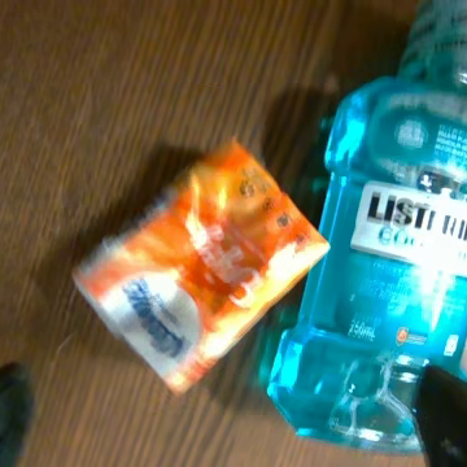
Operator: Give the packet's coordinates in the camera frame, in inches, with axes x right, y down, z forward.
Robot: (-0.5, 0.7, 5.7)
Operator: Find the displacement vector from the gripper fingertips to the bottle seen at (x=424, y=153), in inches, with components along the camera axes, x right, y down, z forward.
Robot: (2.8, -2.5, 2.1)
